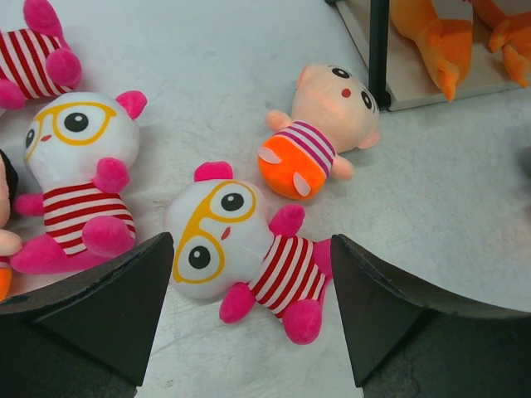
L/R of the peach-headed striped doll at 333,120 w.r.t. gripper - right
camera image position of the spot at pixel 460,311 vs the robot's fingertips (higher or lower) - lower
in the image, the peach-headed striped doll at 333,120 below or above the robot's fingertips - above
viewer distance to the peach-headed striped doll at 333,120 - 0.36 meters
